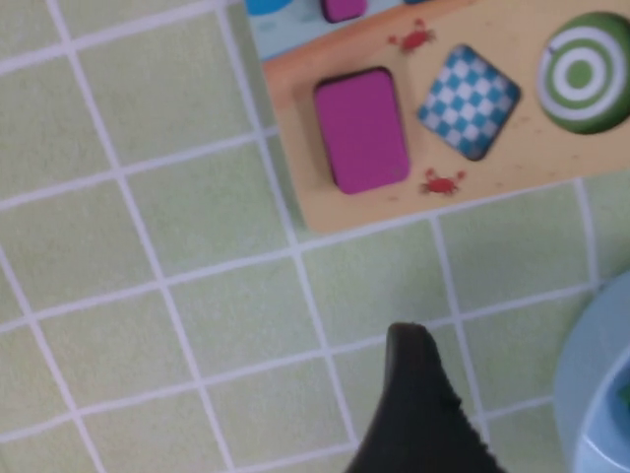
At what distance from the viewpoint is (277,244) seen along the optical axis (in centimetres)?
20.2

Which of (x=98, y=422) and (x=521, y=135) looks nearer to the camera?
(x=521, y=135)

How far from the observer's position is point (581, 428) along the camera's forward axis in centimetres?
17.1

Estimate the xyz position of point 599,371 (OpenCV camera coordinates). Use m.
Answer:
(0.080, 0.036, 0.171)

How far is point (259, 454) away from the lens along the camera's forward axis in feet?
0.74

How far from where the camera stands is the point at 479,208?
197 millimetres

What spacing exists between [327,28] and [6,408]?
0.18 m

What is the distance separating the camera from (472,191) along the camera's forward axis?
0.631 feet

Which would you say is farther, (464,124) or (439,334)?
(439,334)

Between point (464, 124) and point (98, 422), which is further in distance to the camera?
point (98, 422)

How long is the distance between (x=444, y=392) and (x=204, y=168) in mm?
132

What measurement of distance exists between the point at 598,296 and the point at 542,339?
2.4 centimetres

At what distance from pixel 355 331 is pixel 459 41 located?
10.0cm

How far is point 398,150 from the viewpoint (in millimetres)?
181

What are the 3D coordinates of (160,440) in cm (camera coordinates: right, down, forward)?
(-5.8, 7.4, 22.5)

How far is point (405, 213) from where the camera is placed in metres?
0.20

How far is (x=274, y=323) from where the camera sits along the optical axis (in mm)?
210

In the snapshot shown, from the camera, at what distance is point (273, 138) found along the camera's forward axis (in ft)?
0.63

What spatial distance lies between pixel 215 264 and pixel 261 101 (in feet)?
0.19

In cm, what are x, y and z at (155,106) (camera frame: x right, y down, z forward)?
(-5.1, -4.3, 19.1)

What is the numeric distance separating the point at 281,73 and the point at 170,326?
95mm
